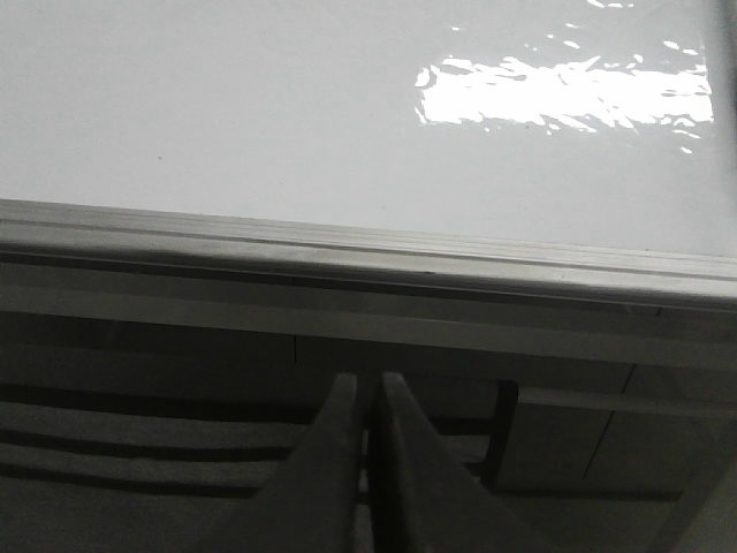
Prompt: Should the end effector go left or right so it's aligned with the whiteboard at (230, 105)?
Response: left

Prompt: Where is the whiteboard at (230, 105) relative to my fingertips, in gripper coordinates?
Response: left by 5.6 cm, then up by 4.6 cm, then forward by 15.2 cm

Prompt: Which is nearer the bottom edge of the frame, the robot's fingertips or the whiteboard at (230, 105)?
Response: the robot's fingertips

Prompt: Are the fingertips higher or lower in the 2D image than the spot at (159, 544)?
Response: higher

